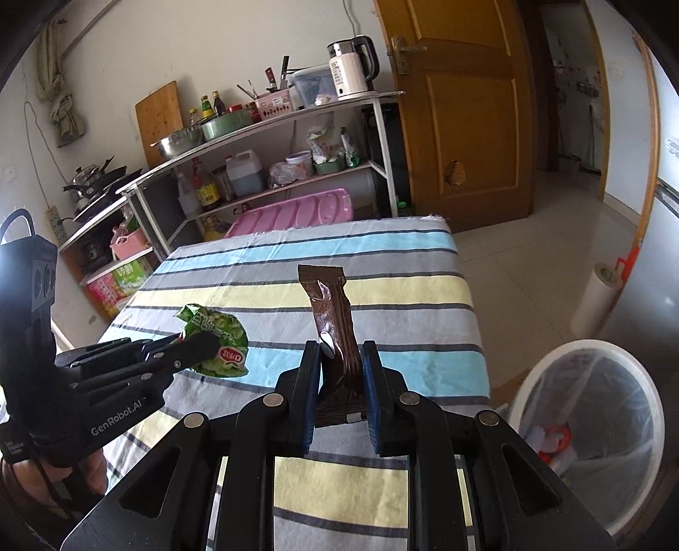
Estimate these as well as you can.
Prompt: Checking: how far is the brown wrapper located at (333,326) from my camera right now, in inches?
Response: roughly 4.7 inches

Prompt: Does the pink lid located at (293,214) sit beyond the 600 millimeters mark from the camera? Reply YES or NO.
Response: YES

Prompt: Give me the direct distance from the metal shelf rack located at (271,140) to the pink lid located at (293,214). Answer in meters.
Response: roughly 0.514 meters

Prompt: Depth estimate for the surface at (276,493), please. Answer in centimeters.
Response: roughly 14.1 centimeters

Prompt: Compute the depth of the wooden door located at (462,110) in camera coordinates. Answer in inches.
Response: roughly 34.1 inches

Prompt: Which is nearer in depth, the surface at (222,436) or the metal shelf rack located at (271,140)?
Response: the surface at (222,436)

